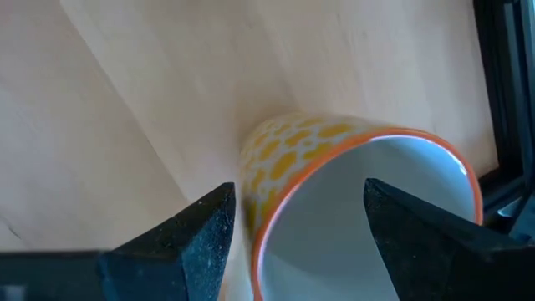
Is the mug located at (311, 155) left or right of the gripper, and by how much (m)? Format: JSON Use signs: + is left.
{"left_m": -0.003}
